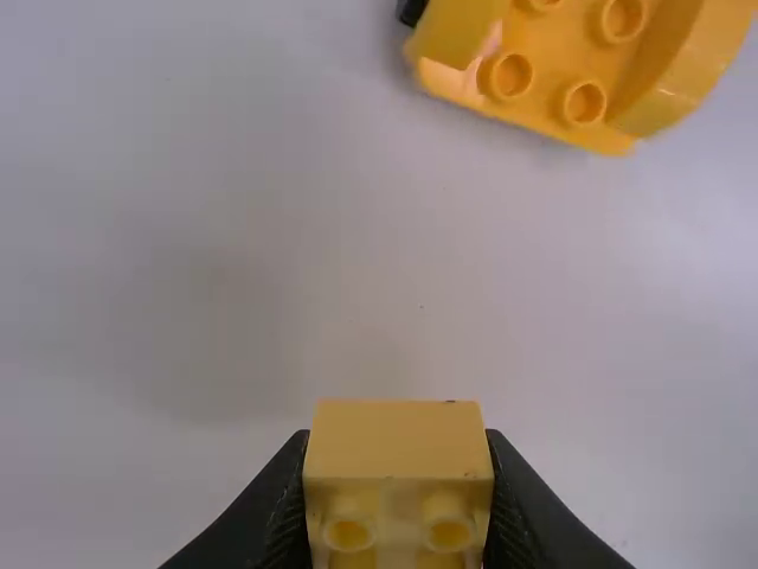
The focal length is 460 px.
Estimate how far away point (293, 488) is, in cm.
7.3
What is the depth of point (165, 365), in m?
0.128
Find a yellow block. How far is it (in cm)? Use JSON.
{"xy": [593, 74], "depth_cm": 9.1}
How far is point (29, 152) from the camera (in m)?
0.101
